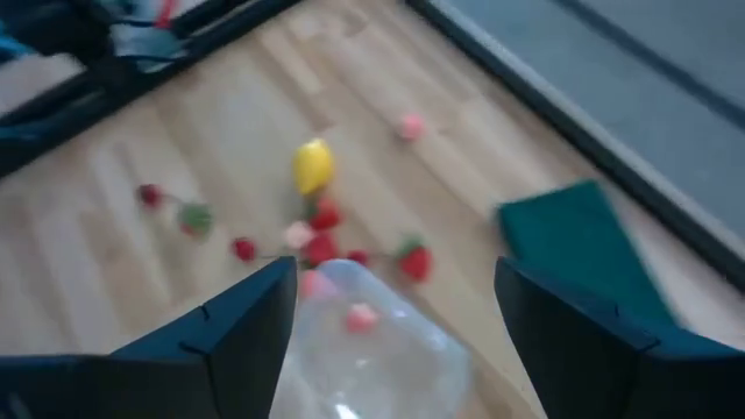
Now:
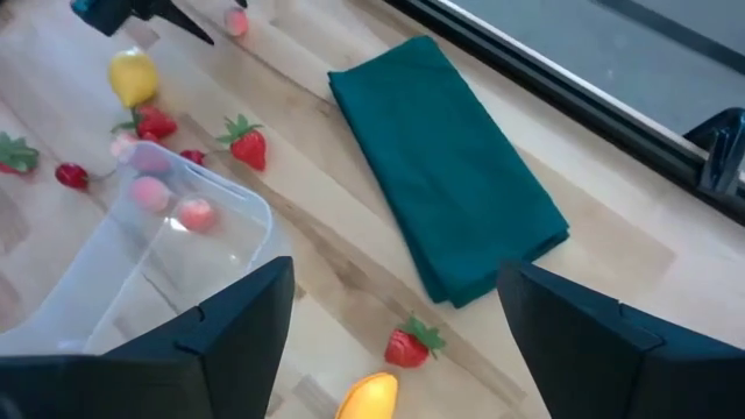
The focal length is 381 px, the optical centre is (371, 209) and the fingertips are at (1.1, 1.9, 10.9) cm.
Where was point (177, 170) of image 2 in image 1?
[358, 282]
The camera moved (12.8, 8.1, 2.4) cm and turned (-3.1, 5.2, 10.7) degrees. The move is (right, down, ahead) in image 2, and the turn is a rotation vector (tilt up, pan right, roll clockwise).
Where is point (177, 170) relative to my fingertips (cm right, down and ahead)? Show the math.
Same point in image 1: (358, 282)
Lens distortion: small
With the camera's turn undone = (358, 282) rotated by (3.1, -5.2, -10.7) degrees = (336, 266)
Shift in x = 336 - 177 = 159 px
Pixels from centre = 336 - 371 = -35 px
Depth = (focal length × move right - pixels from centre × move ahead) / shift = (381 × 12.8 - (-35) × 2.4) / 159 = (4876.8 - (-84)) / 159 = 4960.8 / 159 = 31.2 cm
Right of the camera = (x - centre x) × depth / focal length = (177 - 371) × 31.2 / 381 = -15.9 cm
Down from the camera = (y - centre y) × depth / focal length = (170 - 209) × 31.2 / 381 = -3.2 cm
Offset = (right, down, depth) - fingertips = (-15.9, -3.2, 31.2) - (1.1, 1.9, 10.9) = (-17.0, -5.1, 20.3) cm
Between the fingers? no
